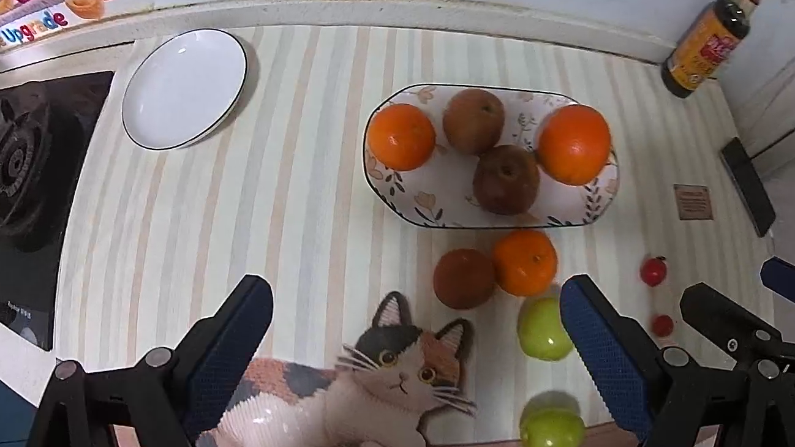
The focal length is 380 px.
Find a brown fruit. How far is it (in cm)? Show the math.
Position in the image: (508, 176)
Opposite edges: (506, 145), (506, 214)
Apparent size = 214 − 145 = 69 px
True size ≈ 6.3 cm
Distance from the camera = focal length × true size ÷ apparent size = 380 × 6.3 ÷ 69 = 34.7 cm
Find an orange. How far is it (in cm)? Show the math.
Position in the image: (399, 131)
Opposite edges: (377, 112), (426, 161)
Apparent size = √((426 − 377)² + (161 − 112)²) = 69 px
True size ≈ 6.3 cm
Distance from the camera = focal length × true size ÷ apparent size = 380 × 6.3 ÷ 69 = 34.7 cm
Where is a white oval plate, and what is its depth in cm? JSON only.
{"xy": [185, 87], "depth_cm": 39.5}
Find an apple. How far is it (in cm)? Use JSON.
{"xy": [542, 336], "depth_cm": 28.4}
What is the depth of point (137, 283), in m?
0.308
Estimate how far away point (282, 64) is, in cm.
42.6
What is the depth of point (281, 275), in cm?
33.2
